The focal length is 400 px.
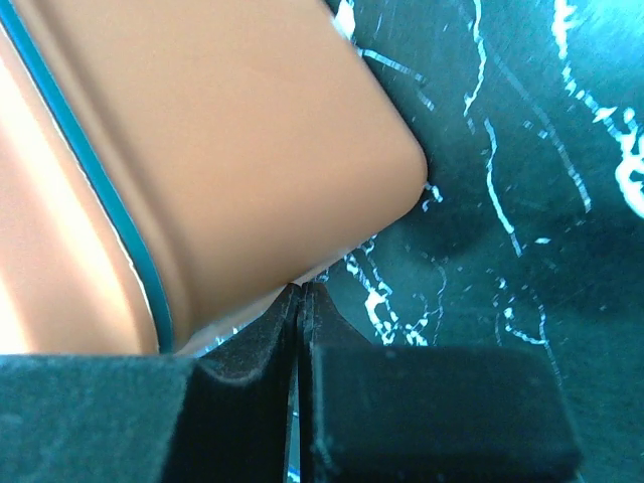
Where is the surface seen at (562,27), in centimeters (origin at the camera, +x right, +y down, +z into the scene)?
(7.5, -6.8, 12.3)

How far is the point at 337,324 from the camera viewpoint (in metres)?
0.099

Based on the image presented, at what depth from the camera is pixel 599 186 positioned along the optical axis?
130 mm

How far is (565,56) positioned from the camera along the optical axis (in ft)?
0.410

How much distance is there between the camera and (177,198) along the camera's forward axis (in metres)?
0.108

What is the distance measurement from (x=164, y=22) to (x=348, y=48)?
0.073 metres

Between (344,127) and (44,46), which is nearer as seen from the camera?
(44,46)

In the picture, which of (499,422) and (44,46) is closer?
(499,422)

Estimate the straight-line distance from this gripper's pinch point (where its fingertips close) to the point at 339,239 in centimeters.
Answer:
2.4

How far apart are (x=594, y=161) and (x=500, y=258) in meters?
0.049

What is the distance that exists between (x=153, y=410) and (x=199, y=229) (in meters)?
0.082

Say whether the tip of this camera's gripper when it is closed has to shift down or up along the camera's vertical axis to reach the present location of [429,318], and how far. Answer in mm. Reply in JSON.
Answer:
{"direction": "down", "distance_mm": 20}

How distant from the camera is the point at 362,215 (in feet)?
0.488

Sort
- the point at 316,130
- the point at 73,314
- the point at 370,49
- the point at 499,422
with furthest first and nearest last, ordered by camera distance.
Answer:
the point at 370,49
the point at 316,130
the point at 73,314
the point at 499,422

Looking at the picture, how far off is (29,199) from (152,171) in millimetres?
30

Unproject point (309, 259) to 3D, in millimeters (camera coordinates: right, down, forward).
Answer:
(-5, 5, 139)

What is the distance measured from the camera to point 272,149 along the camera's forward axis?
12.7 cm

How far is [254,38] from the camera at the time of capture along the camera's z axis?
14.1 cm

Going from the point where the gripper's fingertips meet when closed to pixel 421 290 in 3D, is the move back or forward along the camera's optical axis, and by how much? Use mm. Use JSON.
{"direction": "forward", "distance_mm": 46}

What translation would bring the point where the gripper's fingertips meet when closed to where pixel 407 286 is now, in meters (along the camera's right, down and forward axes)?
(0.051, 0.004, 0.051)

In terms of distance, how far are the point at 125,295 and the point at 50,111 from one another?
53 mm

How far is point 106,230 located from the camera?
97 millimetres

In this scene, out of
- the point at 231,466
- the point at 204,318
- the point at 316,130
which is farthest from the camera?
the point at 316,130

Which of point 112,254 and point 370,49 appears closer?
point 112,254

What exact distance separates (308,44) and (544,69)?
0.278ft

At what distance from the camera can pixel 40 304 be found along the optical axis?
91 mm

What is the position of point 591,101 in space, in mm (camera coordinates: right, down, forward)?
(85, -46, 124)
